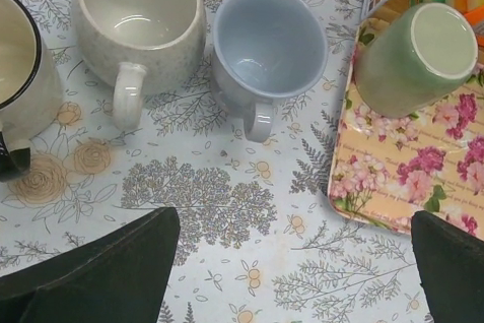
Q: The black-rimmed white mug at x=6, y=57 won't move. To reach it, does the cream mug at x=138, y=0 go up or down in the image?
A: down
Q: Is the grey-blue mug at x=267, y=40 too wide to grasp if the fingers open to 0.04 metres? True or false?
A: true
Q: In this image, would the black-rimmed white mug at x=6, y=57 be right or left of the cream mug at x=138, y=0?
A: left
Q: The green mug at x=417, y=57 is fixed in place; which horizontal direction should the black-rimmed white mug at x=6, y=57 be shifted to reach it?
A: right
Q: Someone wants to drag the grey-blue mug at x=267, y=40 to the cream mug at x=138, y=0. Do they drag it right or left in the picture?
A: left
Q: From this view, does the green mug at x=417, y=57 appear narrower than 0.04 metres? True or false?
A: false
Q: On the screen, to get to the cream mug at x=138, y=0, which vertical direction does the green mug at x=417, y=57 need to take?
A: up
